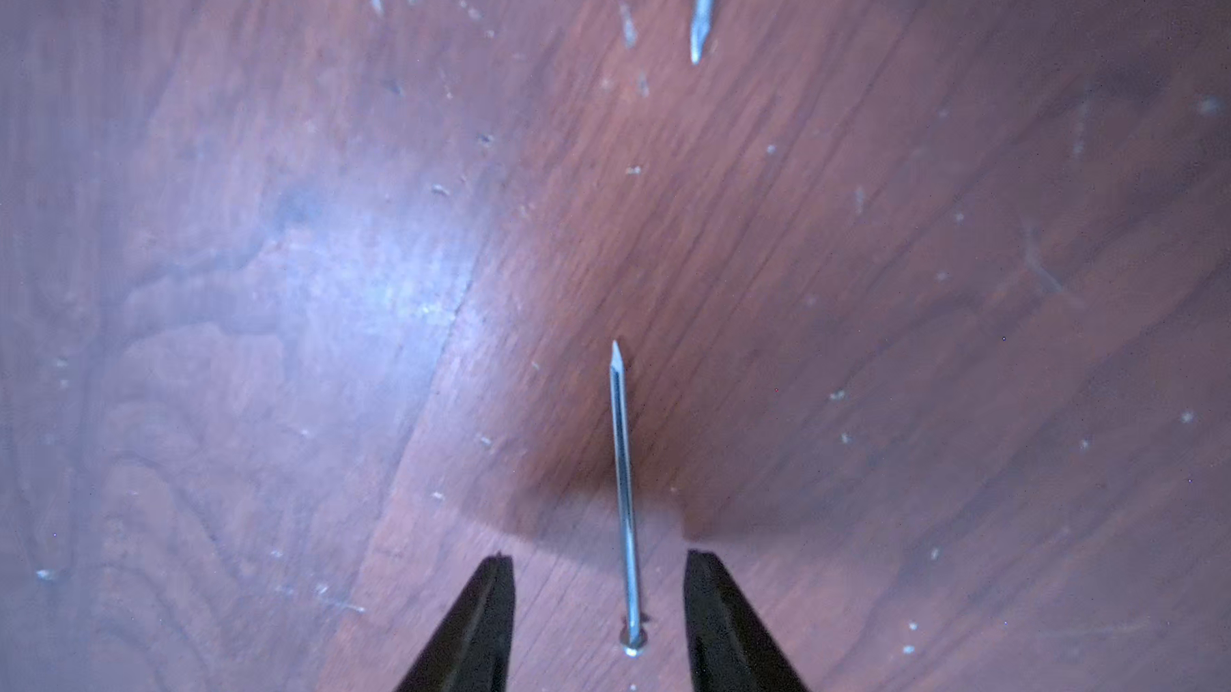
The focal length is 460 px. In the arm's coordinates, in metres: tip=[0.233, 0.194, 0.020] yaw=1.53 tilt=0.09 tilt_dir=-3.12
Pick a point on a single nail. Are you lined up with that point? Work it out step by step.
Single nail: at (625, 488)
Where the gripper would land: (606, 540)
Error right in the picture ≈ 0.003 m
Error up in the picture ≈ 0.015 m
Picture right, in the arm's axes = (cos(yaw), sin(yaw)) = (cos(1.53), sin(1.53)) = (0.041, 0.999)
Picture up, in the arm's axes = (-sin(yaw), cos(yaw)) = (-0.999, 0.041)
Move = error right · picture right + error up · picture up = 0.003 · (0.041, 0.999) + 0.015 · (-0.999, 0.041) = (-0.015, 0.004) m
Goal = tip + move = (0.233, 0.194) + (-0.015, 0.004) = (0.218, 0.198) m
Distance to move = √((-0.015)² + 0.004²) = 0.016 m
Lined up (within 0.02 m)? 0.016 < 0.02, so yes
